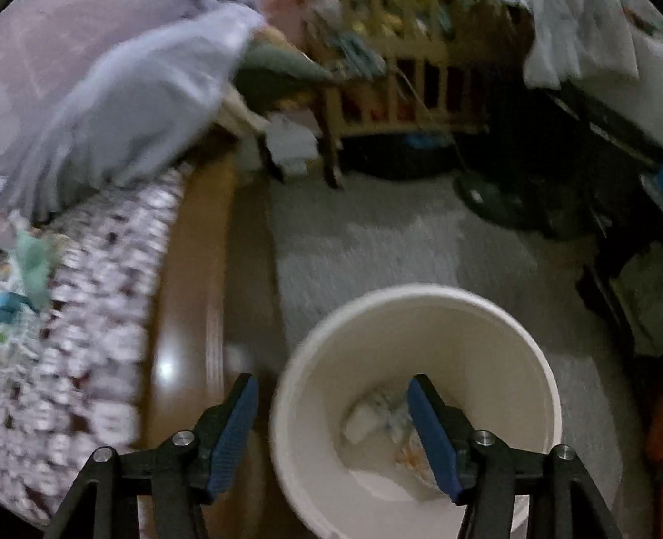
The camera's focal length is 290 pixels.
depth reading for the surface at 452,226: 88.6 centimetres
distance from the surface at 541,219 to the surface at 452,226: 35.2 centimetres
farther target (the surface at 422,275, the surface at 328,168): the surface at 328,168
estimated depth of the surface at 541,219: 83.2 centimetres
3D dist the surface at 568,315 to the surface at 358,123: 88.1 centimetres
estimated depth of the surface at 358,123: 89.6 centimetres
viewer distance to the surface at 568,315: 63.2 centimetres
